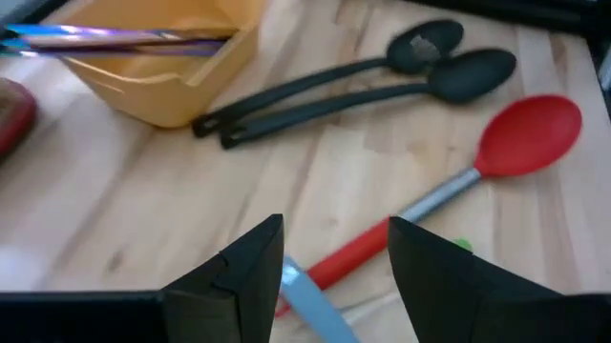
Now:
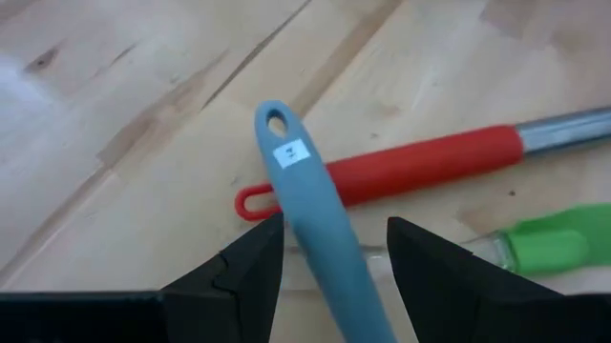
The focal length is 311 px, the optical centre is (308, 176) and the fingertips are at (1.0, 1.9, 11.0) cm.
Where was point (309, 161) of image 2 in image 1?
[299, 276]
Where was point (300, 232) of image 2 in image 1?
[302, 314]
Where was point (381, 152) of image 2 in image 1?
[334, 253]
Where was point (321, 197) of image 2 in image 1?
[309, 293]
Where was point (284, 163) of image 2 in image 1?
[287, 280]
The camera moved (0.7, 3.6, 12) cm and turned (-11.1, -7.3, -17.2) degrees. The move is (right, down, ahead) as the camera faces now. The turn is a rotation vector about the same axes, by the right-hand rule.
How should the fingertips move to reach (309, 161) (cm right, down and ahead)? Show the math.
In image 1: (299, 276)
Lens distortion: small
With the camera's turn undone = (299, 276) rotated by (11.1, 7.3, 17.2) degrees = (319, 212)
Disparity in y = 212 - 161 = 51 px
Pixels from centre = 212 - 176 = 36 px
Depth = (focal length * move down - pixels from centre * move ahead) / disparity = (311 * 3.6 - 36 * 12) / 51 = (1119.6 - 432) / 51 = 687.6 / 51 = 13.5 cm
Right of the camera = (x - centre x) * depth / focal length = (309 - 308) * 13.5 / 311 = 0.0 cm
Down from the camera = (y - centre y) * depth / focal length = (161 - 176) * 13.5 / 311 = -0.7 cm
Offset = (right, down, depth) - fingertips = (0.0, -0.7, 13.5) - (1.0, 1.9, 11.0) = (-1.0, -2.6, 2.5) cm
Would closing now pinch that exact spot? no
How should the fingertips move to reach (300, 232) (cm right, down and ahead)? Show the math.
In image 1: (302, 314)
Lens distortion: small, but the parallax is too slight for a reliable depth
Estimated depth: about 12.2 cm
Right of the camera = (x - centre x) * depth / focal length = (300 - 308) * 12.2 / 311 = -0.3 cm
Down from the camera = (y - centre y) * depth / focal length = (232 - 176) * 12.2 / 311 = 2.2 cm
Offset = (right, down, depth) - fingertips = (-0.3, 2.2, 12.2) - (1.0, 1.9, 11.0) = (-1.3, 0.3, 1.2) cm
Would closing now pinch that exact spot? maybe
